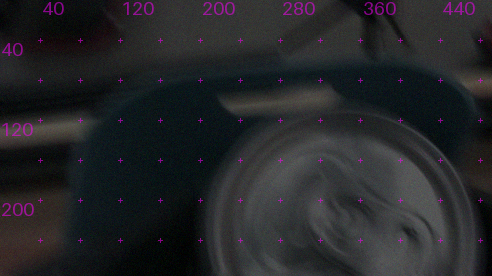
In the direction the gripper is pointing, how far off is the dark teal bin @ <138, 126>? About 1.8 inches.
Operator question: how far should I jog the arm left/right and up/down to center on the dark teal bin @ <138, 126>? 2.6 inches left, then 0.2 inches up.
